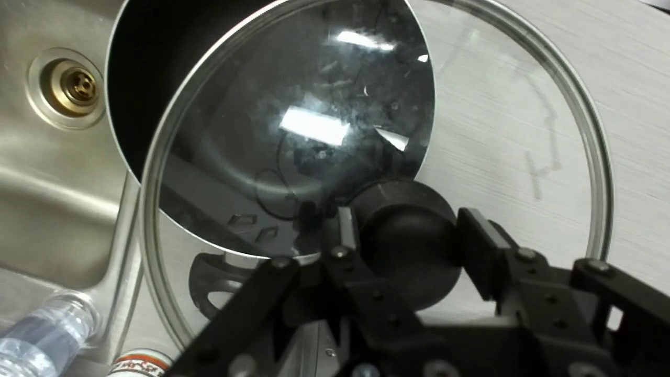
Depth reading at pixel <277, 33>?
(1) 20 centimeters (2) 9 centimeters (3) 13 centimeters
1
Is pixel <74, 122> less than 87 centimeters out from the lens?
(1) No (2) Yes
2
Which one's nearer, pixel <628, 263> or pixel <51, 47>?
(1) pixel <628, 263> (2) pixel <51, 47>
1
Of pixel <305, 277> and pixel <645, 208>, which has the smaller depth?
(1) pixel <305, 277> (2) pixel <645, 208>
1
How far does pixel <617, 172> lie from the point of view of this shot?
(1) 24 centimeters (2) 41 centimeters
2
